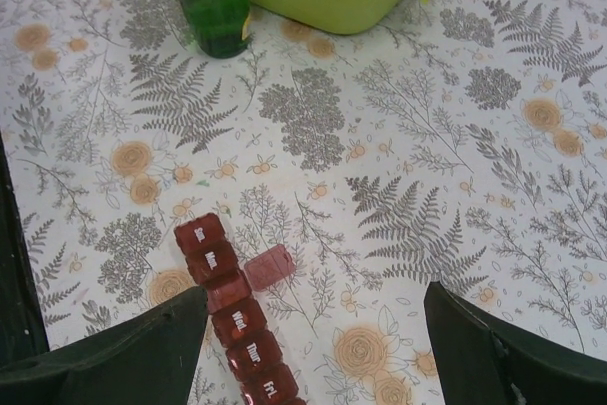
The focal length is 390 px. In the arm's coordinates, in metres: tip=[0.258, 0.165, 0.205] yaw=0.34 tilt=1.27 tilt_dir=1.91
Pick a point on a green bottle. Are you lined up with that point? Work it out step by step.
Green bottle: pixel (218, 22)
Going straight down, the gripper lands at: (315, 355)
Gap right in the picture ~ -0.102 m
Gap up in the picture ~ 0.320 m
Picture right, in the arm's axes = (cos(yaw), sin(yaw)) = (cos(0.34), sin(0.34)) = (0.943, 0.333)
Picture up, in the arm's axes = (-sin(yaw), cos(yaw)) = (-0.333, 0.943)
Move = gap right * picture right + gap up * picture up = -0.102 * (0.943, 0.333) + 0.320 * (-0.333, 0.943) = (-0.203, 0.268) m
Goal = tip + move = (0.258, 0.165) + (-0.203, 0.268) = (0.055, 0.433) m
Distance to move = sqrt((-0.203)**2 + 0.268**2) = 0.336 m
Lined up (within 0.02 m)? 0.336 >= 0.02, so no
